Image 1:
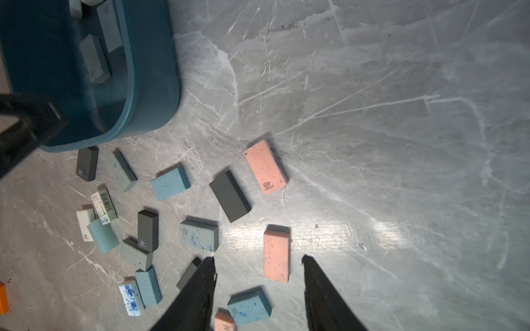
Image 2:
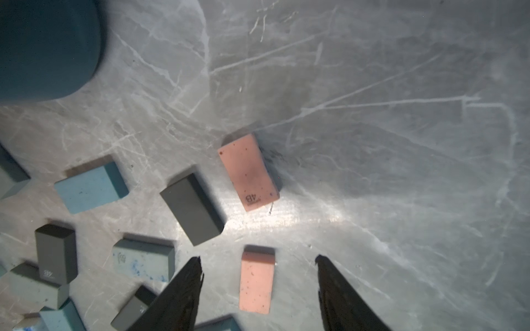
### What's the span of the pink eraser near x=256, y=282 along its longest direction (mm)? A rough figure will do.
49

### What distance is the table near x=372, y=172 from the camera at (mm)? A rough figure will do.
121

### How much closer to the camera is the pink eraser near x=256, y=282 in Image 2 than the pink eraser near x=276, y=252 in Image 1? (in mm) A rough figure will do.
41

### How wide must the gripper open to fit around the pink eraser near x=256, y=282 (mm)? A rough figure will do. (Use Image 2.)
25

